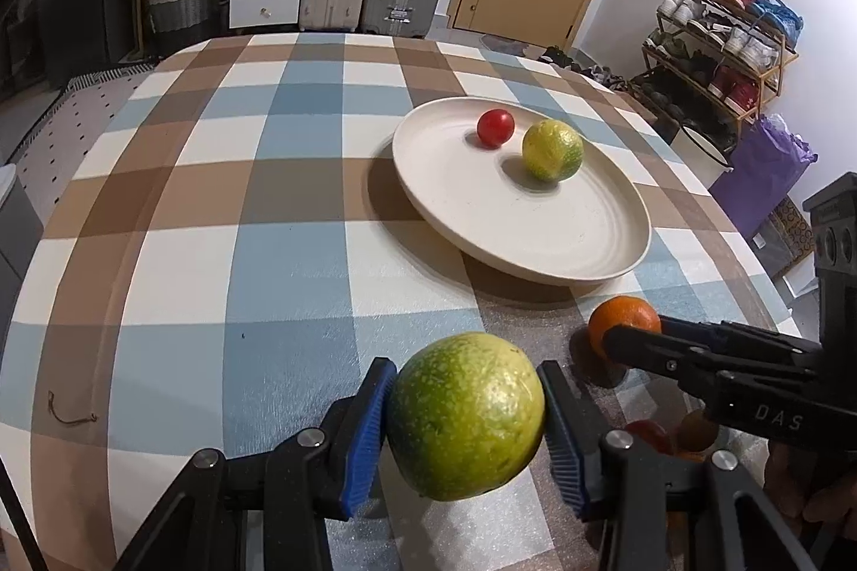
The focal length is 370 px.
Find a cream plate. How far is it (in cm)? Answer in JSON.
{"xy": [595, 245], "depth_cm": 25.2}
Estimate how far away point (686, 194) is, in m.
0.379
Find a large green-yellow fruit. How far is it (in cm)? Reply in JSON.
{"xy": [467, 416], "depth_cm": 8.7}
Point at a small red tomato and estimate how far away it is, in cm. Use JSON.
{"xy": [495, 127], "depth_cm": 27.5}
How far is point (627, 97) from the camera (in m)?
1.452
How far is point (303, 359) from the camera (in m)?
0.151
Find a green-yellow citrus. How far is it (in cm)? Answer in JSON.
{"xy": [552, 151], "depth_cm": 24.6}
